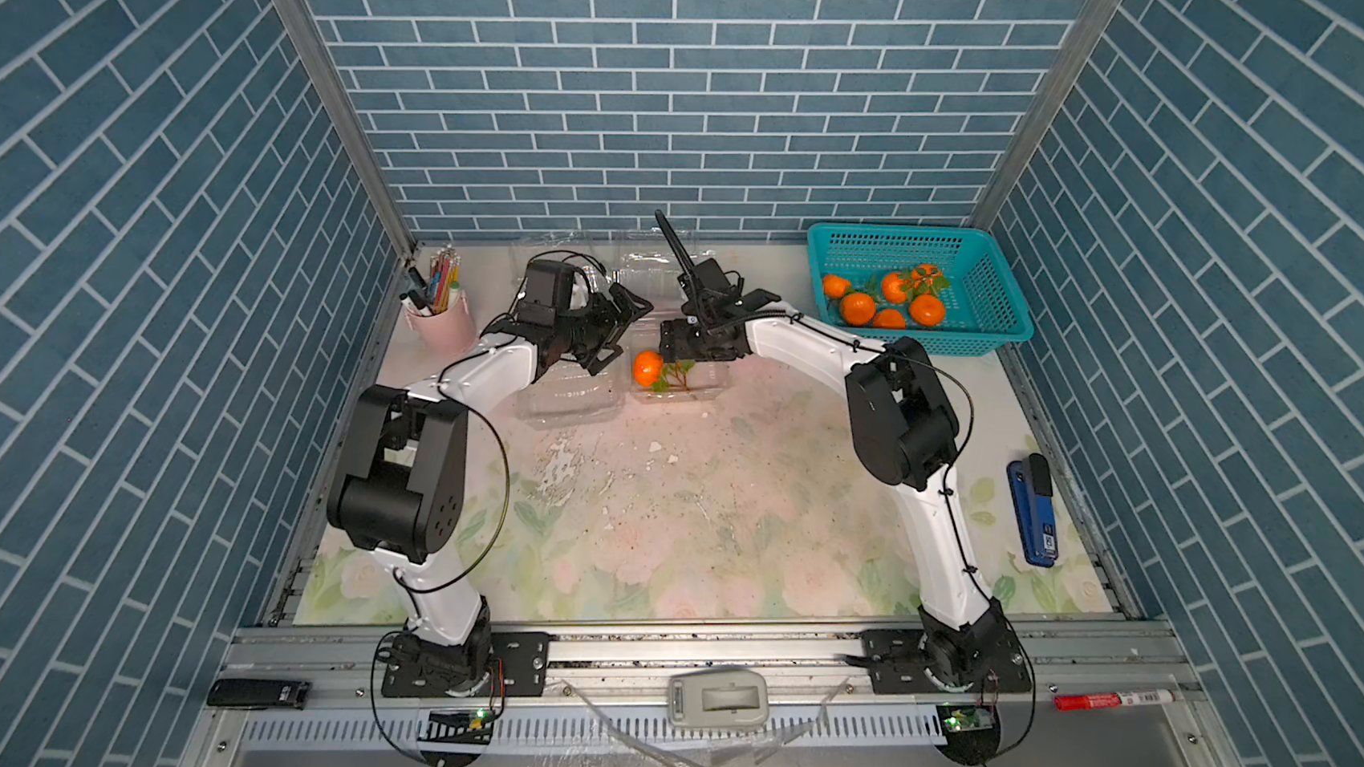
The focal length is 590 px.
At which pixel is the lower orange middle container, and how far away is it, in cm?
(927, 272), 110.4 cm
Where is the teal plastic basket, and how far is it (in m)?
(984, 313), 1.084 m
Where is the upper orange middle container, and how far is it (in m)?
(893, 283), 1.096 m
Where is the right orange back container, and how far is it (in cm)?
(926, 310), 107.9 cm
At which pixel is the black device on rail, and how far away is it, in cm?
(288, 693), 70.4 cm
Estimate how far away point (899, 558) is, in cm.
84.1
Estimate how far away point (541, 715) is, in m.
0.720
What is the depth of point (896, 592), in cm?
81.6
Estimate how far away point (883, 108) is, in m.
1.030
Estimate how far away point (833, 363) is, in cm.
62.6
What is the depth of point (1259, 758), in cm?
66.9
